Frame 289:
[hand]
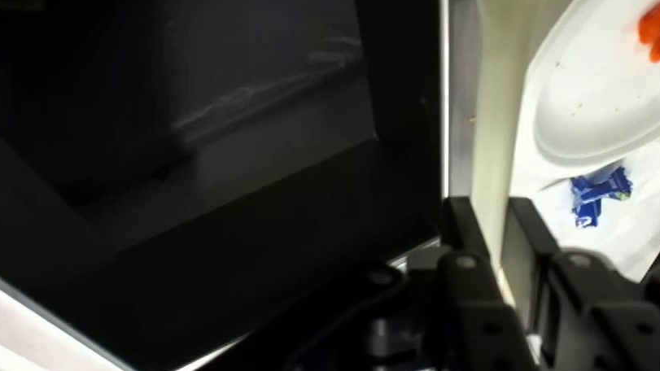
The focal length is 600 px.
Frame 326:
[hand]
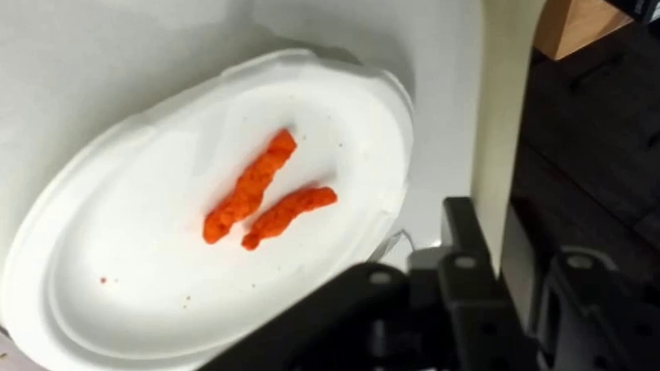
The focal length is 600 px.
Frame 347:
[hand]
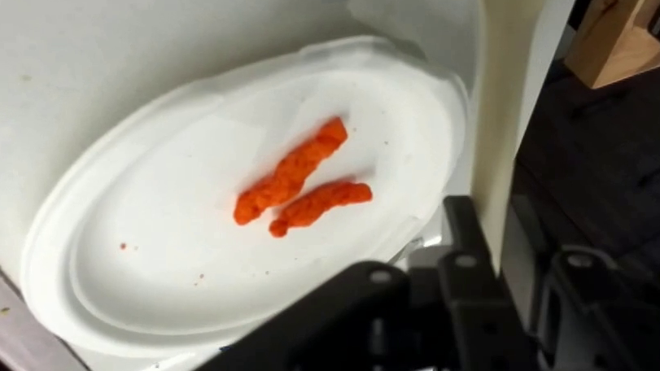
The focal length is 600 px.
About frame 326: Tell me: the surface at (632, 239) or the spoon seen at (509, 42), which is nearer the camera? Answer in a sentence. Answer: Checking the surface at (632, 239) against the spoon seen at (509, 42), the one with less depth is the spoon seen at (509, 42).
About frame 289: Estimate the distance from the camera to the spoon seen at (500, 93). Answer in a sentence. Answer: The scene depth at the spoon seen at (500, 93) is 14.8 centimetres.
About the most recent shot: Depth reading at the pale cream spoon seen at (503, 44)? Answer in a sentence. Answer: Judging by eye, the pale cream spoon seen at (503, 44) is 14.6 centimetres from the camera.
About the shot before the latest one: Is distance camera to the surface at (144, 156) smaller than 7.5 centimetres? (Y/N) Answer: N
